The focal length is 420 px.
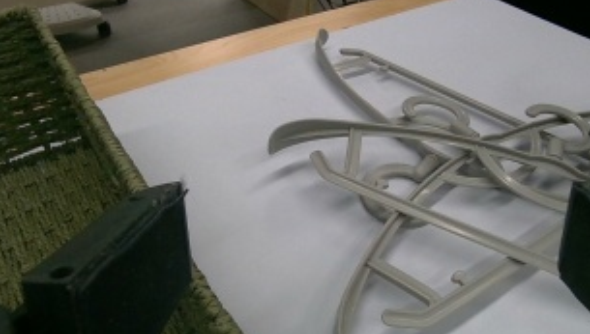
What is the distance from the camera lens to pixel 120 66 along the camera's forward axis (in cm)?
49.7

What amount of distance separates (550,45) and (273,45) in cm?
37.1

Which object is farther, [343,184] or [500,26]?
[500,26]

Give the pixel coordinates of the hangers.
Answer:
[445,222]

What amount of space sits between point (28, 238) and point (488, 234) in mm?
310

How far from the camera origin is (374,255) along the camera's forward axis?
0.886 ft

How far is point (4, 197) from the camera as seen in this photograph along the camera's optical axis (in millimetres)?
316

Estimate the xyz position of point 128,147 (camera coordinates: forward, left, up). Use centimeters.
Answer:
(36.9, 14.0, 1.6)

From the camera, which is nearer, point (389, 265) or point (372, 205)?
point (389, 265)

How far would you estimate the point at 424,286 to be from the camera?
0.848 feet

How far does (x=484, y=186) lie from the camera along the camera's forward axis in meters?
0.332

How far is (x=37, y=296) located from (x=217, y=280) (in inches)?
8.63

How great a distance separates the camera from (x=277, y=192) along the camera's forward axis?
33.1cm

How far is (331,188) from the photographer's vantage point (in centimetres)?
33.4

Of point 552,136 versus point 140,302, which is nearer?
point 140,302

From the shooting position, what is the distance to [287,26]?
0.582 m

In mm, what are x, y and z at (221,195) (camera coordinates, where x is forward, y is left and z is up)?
(327, 56, -22)

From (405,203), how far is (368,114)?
13.1 centimetres
